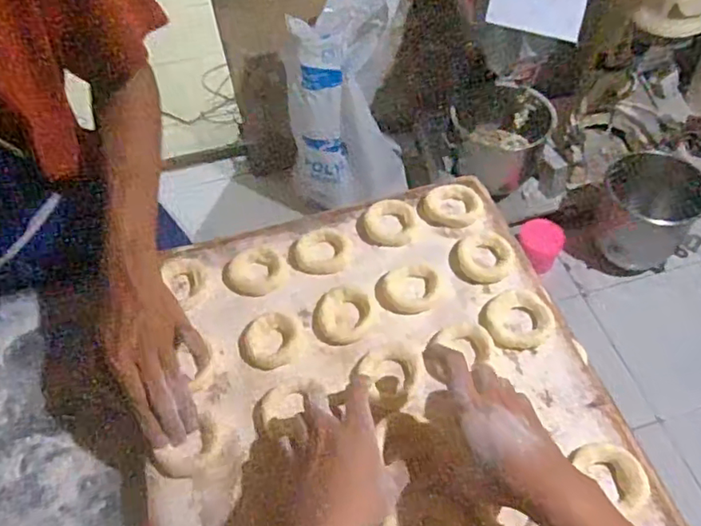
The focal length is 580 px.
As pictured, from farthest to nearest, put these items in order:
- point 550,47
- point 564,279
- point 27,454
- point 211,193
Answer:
point 211,193, point 564,279, point 550,47, point 27,454

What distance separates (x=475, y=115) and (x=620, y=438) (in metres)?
1.404

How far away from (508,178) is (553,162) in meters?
0.150

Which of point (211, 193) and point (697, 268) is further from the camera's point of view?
point (211, 193)

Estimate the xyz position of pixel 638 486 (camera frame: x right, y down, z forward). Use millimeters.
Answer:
(235, 182, 475)

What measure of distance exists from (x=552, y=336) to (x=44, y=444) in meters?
0.516

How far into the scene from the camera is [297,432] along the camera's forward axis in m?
0.478

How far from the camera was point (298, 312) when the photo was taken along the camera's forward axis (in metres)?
0.605

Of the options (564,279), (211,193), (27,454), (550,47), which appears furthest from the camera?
(211,193)

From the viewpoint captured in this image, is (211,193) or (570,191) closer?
(570,191)

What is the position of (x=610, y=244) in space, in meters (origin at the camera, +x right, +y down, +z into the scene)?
(0.785, -0.057, 1.758)

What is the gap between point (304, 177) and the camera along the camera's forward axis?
1.765 metres

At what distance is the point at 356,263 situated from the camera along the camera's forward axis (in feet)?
2.079

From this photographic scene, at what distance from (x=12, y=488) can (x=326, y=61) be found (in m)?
1.192

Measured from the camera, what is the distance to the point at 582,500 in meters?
0.403

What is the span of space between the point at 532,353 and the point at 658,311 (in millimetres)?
1446

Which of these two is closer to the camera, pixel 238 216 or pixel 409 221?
pixel 409 221

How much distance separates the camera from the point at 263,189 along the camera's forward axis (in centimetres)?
205.9

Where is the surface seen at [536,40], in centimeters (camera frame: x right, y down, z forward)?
(51.1, -60.9, 159.3)

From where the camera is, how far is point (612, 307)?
1780 mm

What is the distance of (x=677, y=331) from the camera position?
1754 millimetres

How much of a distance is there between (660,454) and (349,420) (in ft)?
4.900

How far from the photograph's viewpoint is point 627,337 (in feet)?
5.990
